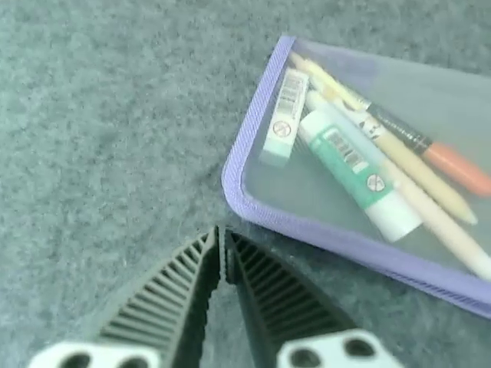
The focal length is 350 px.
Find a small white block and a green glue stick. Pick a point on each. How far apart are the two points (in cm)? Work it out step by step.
Small white block: at (281, 116), depth ≈ 21.0 cm
Green glue stick: at (360, 171), depth ≈ 19.6 cm
Offset across the image ≈ 5.4 cm
Depth offset = 21.0 - 19.6 = 1.4 cm
Total distance = √(offset across the image² + depth offset²) = √(5.4² + 1.4²) = 5.6 cm
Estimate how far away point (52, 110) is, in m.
0.21
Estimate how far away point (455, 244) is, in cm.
18.0
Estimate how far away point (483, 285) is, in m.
0.16
